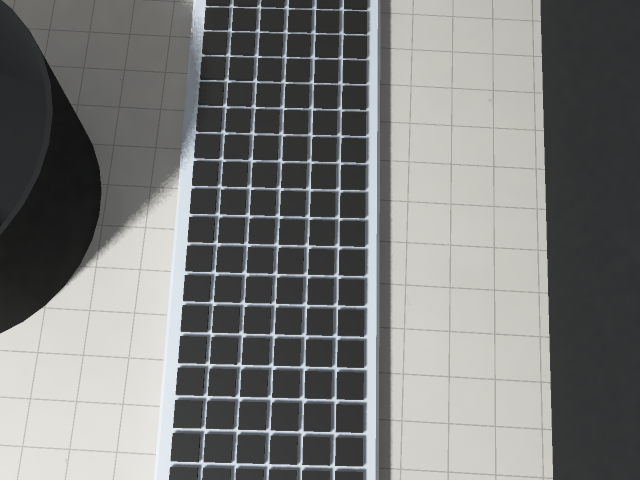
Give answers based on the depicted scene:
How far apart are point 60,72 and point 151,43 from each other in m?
0.065

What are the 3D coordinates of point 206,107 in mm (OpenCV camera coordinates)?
(-75, -88, 539)

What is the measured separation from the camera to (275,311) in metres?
0.498

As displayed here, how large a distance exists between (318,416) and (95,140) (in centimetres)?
23.7

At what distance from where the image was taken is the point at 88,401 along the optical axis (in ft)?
1.625

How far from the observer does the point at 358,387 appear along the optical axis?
48.2 centimetres

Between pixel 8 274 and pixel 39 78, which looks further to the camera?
pixel 39 78

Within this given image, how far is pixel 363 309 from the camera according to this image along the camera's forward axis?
1.638 ft

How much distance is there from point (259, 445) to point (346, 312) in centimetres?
9.4

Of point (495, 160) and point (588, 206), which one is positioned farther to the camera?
point (495, 160)

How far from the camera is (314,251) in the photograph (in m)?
0.507

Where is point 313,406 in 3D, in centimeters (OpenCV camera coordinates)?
(-0.4, 9.8, 47.9)

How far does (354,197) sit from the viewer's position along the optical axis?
518mm

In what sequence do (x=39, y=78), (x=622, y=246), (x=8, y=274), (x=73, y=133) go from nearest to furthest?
(x=622, y=246), (x=8, y=274), (x=73, y=133), (x=39, y=78)

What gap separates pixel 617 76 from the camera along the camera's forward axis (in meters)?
0.412

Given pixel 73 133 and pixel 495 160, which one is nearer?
pixel 73 133

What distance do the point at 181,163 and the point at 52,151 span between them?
0.112 meters

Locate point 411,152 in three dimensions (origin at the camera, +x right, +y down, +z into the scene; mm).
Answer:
(61, -59, 546)

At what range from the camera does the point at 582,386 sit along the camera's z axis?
17.30 inches

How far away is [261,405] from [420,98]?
23.4 cm

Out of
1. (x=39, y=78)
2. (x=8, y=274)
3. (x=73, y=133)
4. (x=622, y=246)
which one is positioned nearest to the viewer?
(x=622, y=246)

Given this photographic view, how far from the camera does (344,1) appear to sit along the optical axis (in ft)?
1.839

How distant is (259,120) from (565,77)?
196mm
